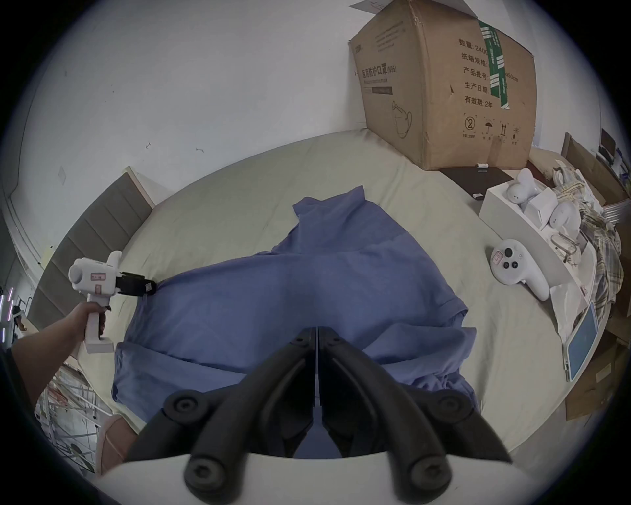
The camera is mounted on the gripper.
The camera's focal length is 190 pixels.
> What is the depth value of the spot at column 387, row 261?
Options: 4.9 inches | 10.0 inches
10.0 inches
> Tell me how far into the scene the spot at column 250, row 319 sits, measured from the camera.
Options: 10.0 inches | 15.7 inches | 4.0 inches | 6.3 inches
10.0 inches
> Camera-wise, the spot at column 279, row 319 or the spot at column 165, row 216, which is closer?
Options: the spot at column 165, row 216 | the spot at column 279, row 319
the spot at column 279, row 319
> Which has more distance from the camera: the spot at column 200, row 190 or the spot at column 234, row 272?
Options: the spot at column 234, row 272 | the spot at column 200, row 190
the spot at column 200, row 190
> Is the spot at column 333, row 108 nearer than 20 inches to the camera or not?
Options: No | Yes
No
